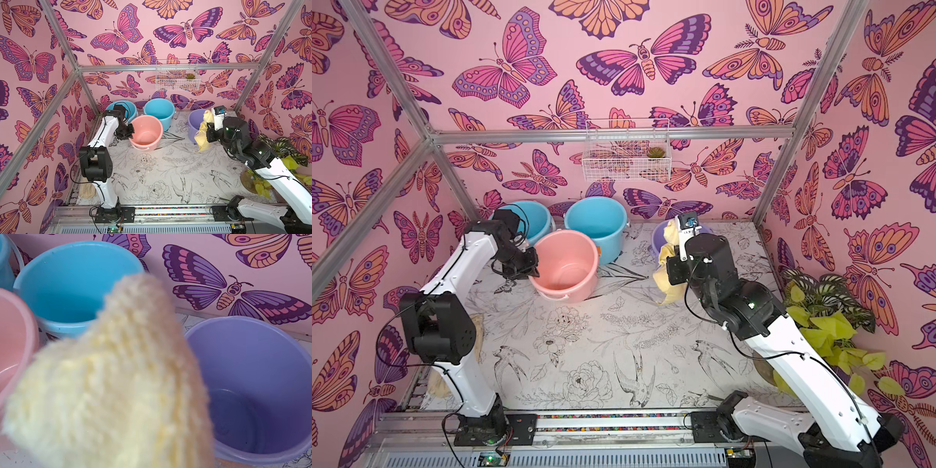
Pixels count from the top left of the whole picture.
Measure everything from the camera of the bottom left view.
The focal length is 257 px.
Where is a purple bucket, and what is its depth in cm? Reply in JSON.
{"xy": [262, 383], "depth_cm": 45.6}
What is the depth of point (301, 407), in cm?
36.6
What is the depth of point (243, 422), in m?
0.486
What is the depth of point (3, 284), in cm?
48.6
